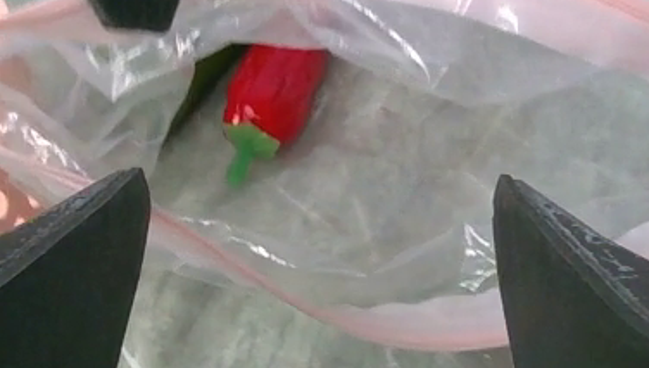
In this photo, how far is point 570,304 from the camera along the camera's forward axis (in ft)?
0.32

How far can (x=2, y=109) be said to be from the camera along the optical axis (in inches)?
8.41

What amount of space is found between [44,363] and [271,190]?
178 millimetres

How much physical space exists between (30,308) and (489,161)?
0.20 metres

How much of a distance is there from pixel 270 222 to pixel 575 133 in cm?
11.5

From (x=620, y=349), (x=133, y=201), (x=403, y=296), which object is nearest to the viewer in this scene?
(x=620, y=349)

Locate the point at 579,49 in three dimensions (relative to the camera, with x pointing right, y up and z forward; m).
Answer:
(0.048, 0.025, 0.136)

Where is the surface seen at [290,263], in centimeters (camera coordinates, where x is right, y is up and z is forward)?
(-1.1, -2.6, 25.9)

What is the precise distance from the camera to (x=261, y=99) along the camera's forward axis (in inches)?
10.70

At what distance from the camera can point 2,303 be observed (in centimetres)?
9.0

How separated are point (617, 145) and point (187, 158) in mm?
161

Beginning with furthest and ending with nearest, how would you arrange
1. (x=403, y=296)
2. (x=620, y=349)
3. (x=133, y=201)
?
(x=403, y=296) → (x=133, y=201) → (x=620, y=349)

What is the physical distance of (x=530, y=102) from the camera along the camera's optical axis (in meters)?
0.28

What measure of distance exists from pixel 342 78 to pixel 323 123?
2.4cm

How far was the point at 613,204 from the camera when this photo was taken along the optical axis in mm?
248

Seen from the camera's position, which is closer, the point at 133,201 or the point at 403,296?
the point at 133,201

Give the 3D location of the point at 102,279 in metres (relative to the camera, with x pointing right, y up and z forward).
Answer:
(-0.036, -0.015, 0.126)

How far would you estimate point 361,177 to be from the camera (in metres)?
0.28

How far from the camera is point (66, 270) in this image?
0.11 metres

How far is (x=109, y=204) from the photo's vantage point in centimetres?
12.8

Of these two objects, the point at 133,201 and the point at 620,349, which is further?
the point at 133,201

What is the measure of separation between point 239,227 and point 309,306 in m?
0.05
